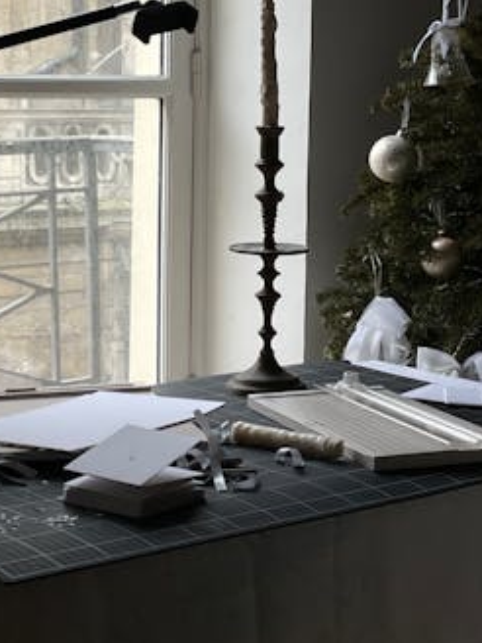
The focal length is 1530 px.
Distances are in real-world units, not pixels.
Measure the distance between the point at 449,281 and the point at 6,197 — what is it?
0.86 meters

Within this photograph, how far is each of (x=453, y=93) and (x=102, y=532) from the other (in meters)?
1.22

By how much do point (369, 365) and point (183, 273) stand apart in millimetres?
892

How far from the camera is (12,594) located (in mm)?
1339

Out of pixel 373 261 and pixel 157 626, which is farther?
pixel 373 261

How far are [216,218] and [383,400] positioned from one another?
118 centimetres

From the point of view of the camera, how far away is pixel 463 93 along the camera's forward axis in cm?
240

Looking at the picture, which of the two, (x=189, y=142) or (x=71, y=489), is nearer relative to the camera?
(x=71, y=489)

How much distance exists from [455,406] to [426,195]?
0.59 metres

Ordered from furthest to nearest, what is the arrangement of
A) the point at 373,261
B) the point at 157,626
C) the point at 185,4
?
the point at 373,261, the point at 185,4, the point at 157,626

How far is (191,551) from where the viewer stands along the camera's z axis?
56.7 inches

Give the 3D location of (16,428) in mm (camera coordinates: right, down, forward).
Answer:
(-250, 118, 1720)

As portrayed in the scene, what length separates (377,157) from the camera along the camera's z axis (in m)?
2.43

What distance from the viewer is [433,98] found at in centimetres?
246

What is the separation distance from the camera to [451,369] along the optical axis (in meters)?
2.19

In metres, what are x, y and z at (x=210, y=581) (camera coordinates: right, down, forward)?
(-0.03, 0.24, 1.46)

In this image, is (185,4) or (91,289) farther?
(91,289)

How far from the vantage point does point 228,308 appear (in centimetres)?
303

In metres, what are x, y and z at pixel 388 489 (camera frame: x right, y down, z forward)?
(0.15, 0.17, 1.61)

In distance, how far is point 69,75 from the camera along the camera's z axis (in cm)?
285

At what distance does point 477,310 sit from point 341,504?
870mm

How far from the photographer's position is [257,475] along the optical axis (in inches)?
64.1

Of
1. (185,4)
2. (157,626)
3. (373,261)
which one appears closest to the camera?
(157,626)
